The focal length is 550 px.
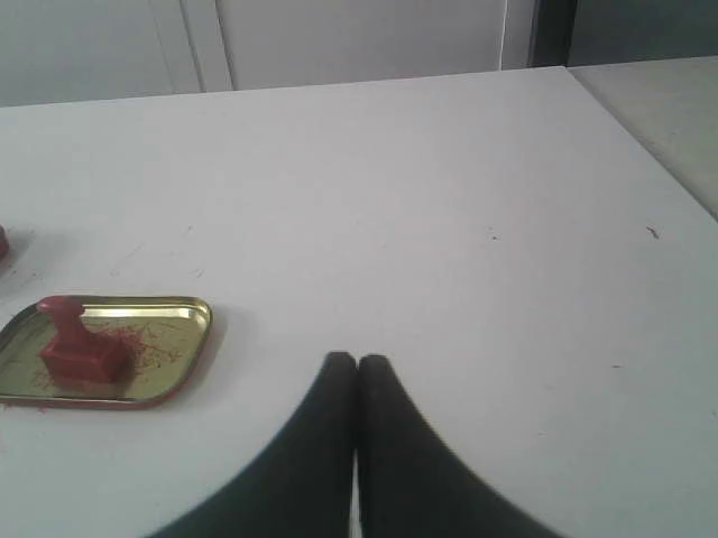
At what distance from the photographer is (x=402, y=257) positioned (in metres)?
0.396

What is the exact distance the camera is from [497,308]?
1.139ft

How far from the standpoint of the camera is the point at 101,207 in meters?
0.487

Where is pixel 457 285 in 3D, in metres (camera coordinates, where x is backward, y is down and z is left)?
(-0.367, 0.026, -0.066)

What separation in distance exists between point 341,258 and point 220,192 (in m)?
0.152

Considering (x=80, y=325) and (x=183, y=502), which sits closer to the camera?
(x=183, y=502)

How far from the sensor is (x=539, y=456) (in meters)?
0.267

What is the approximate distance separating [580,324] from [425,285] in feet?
0.320

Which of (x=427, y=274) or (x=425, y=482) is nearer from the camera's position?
(x=425, y=482)

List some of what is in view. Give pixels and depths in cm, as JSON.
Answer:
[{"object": "red stamp", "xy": [76, 351], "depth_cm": 33.0}]

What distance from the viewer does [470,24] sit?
2.821 ft

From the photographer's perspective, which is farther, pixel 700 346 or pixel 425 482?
pixel 700 346

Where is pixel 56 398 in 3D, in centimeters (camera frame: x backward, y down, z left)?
(-31.5, 8.6, 17.0)

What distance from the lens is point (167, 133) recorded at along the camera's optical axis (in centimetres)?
59.9

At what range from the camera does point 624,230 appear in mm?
397

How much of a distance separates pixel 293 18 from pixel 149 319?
628 millimetres

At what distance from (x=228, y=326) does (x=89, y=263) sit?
0.142 m

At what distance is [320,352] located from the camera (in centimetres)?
33.1
